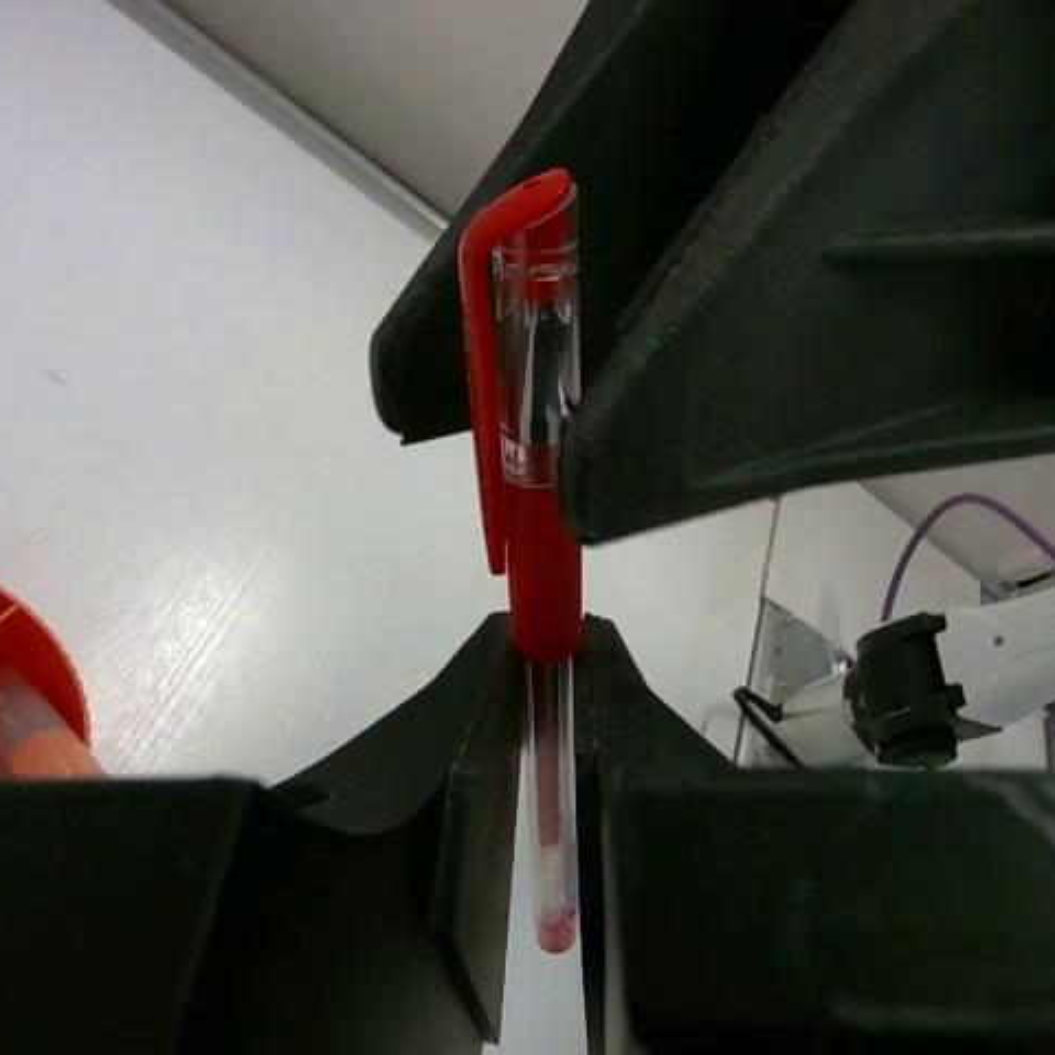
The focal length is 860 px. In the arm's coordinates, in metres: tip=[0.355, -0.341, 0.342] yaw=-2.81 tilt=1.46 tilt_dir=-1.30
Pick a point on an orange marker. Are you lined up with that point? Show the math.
Orange marker: at (20, 726)
Spot straight below the gripper: (545, 635)
Gap right in the image ≈ -0.087 m
Gap up in the image ≈ 0.044 m, ignoring height (the point only appears below the landing spot because of the viewpoint)
Image right, in the arm's axes = (cos(yaw), sin(yaw)) = (cos(-2.81), sin(-2.81)) = (-0.946, -0.326)
Image up, in the arm's axes = (-sin(yaw), cos(yaw)) = (0.326, -0.946)
Move = gap right × image right + gap up × image up = -0.087 × (-0.946, -0.326) + 0.044 × (0.326, -0.946) = (0.097, -0.013) m
New position = tip + move = (0.355, -0.341) + (0.097, -0.013) = (0.452, -0.354) m
Distance to move = √(0.097² + (-0.013)²) = 0.098 m
Lined up (within 0.02 m)? 0.098 ≥ 0.02, so no
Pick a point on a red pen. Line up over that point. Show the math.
Red pen: at (519, 242)
Spot straight below the gripper: (545, 635)
Gap right in the image ≈ -0.037 m
Gap up in the image ≈ 0.010 m
Image right, in the arm's axes = (cos(yaw), sin(yaw)) = (cos(-2.81), sin(-2.81)) = (-0.946, -0.326)
Image up, in the arm's axes = (-sin(yaw), cos(yaw)) = (0.326, -0.946)
Move = gap right × image right + gap up × image up = -0.037 × (-0.946, -0.326) + 0.010 × (0.326, -0.946) = (0.038, 0.003) m
New position = tip + move = (0.355, -0.341) + (0.038, 0.003) = (0.393, -0.338) m
Distance to move = √(0.038² + 0.003²) = 0.038 m
Lined up before moving (within 0.02 m)? 0.038 ≥ 0.02, so no
